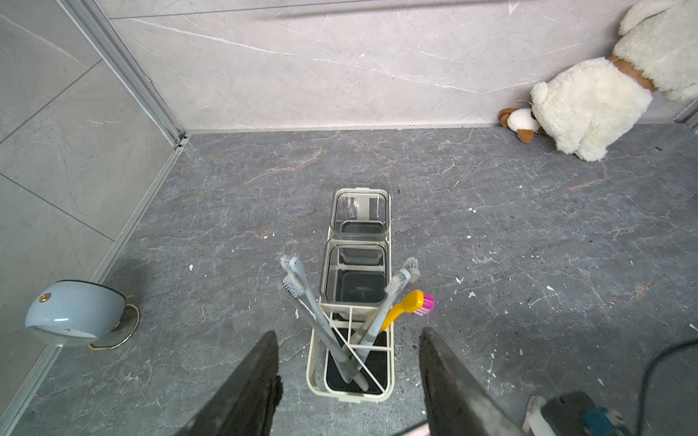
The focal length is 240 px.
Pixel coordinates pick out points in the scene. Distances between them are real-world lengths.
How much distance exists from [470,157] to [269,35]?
1.496ft

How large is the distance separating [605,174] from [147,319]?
81.2 centimetres

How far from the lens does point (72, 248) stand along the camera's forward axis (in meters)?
0.444

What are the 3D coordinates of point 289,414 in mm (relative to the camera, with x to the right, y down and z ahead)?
(-71, 235, 297)

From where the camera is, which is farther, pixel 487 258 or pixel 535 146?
pixel 535 146

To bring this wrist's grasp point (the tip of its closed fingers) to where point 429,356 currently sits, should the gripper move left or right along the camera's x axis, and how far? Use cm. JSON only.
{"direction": "right", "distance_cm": 2.6}

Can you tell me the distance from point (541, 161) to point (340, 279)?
445mm

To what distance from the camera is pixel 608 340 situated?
0.311 meters

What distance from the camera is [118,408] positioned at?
315mm

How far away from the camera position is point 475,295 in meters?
0.354

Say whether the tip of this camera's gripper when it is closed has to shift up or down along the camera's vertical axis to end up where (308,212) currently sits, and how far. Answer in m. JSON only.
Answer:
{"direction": "up", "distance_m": 0.045}

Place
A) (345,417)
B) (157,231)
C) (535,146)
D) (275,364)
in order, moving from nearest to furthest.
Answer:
1. (275,364)
2. (345,417)
3. (157,231)
4. (535,146)

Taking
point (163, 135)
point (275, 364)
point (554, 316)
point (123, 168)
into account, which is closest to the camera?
point (275, 364)

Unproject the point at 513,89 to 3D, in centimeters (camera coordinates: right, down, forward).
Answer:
(34.6, -23.3, 51.3)

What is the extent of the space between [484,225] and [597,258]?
0.158m

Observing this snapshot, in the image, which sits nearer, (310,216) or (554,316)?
(554,316)

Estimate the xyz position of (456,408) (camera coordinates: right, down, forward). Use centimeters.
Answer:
(2.7, 4.7, 6.1)

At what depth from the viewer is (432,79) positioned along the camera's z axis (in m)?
0.510

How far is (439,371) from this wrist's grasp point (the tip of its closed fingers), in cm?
3.6

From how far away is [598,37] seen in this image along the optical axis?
43.1 centimetres

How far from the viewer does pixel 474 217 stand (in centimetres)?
42.2

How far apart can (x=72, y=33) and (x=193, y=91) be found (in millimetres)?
194

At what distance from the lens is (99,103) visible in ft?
1.596

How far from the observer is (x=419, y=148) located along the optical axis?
524 millimetres

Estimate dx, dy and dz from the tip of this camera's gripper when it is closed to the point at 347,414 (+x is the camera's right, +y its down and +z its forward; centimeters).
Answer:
(-0.1, 18.1, 19.7)

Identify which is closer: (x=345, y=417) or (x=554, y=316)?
(x=345, y=417)

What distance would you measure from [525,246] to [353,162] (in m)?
0.334
